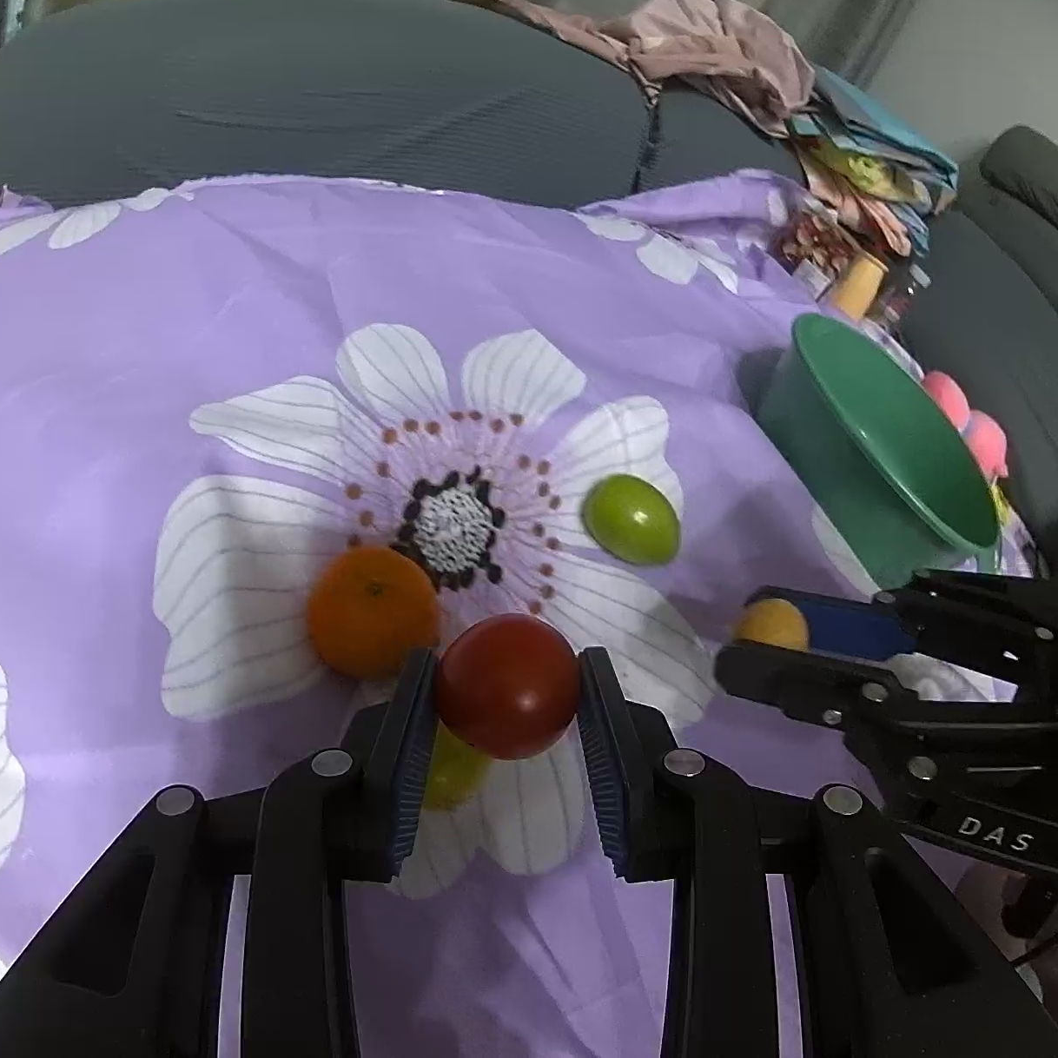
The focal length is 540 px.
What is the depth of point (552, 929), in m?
0.13
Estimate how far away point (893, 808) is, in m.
0.09
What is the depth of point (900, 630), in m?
0.13
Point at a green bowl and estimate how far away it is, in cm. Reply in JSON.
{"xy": [899, 491], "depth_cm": 21.5}
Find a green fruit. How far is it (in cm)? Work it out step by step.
Location: (629, 514)
Edge pixels: (596, 484), (670, 559)
Size in the image = √((670 − 596)² + (559 − 484)²) = 105 px
Real size ≈ 4.5 cm
Distance = focal length × real size ÷ size in the image = 540 × 4.5 ÷ 105 = 23.1 cm
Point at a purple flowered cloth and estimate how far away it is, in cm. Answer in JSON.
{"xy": [103, 440], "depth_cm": 17.6}
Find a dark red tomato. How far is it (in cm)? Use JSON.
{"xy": [508, 675], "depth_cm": 10.3}
